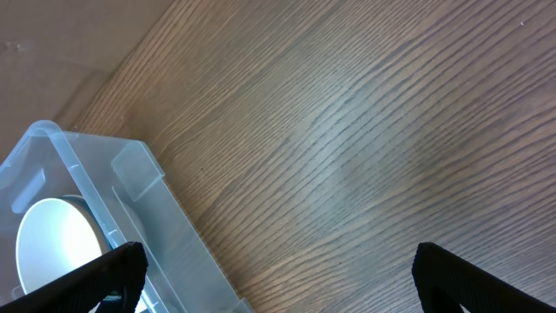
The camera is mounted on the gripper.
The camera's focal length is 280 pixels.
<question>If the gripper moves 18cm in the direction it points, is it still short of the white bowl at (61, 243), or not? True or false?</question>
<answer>true</answer>
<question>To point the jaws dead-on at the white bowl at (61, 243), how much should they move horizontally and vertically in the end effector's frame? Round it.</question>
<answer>30cm left, 20cm down</answer>
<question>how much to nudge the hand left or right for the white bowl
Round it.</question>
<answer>30cm left</answer>
